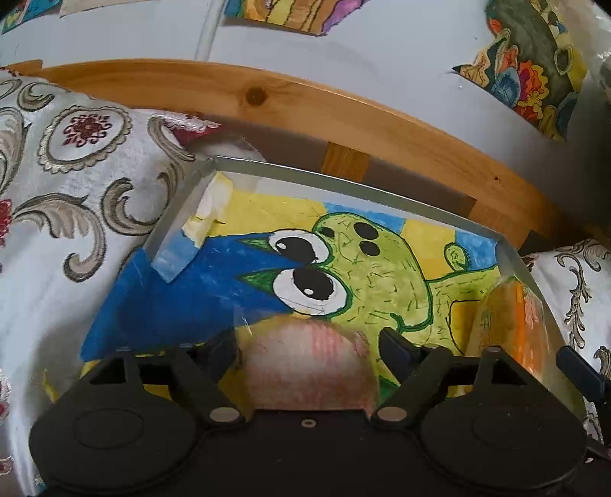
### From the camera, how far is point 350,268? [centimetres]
23.4 centimetres

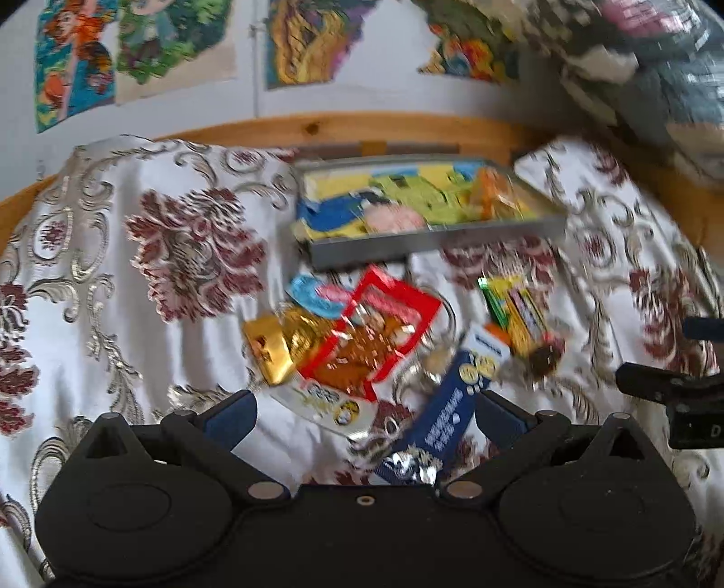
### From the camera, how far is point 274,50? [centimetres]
46.8 centimetres

